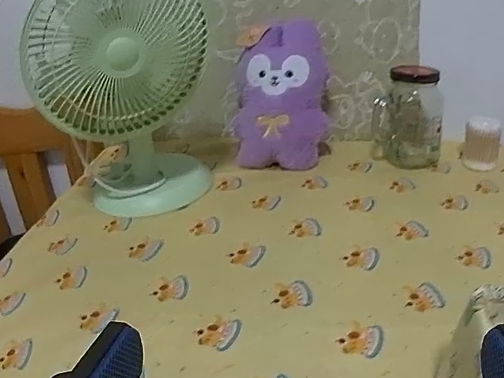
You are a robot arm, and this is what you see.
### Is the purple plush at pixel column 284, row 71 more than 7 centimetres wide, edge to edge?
yes

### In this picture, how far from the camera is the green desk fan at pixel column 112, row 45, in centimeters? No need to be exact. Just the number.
39

